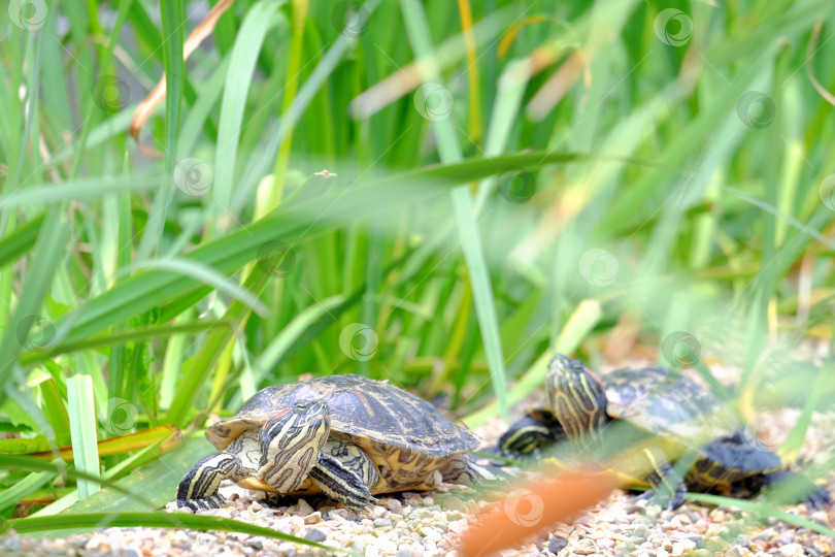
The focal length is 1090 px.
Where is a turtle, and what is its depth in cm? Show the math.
Location: (656, 429)
Endpoints: (547, 398), (826, 491)
Apparent size = sqrt((826 - 547)^2 + (491 - 398)^2) = 294 px
Actual size: about 20.0 cm
Depth = focal length * actual size / apparent size = 1090 * 20.0 / 294 = 74.1 cm
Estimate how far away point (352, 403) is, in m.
0.61
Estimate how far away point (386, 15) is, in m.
0.87
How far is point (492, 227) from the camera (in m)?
0.97
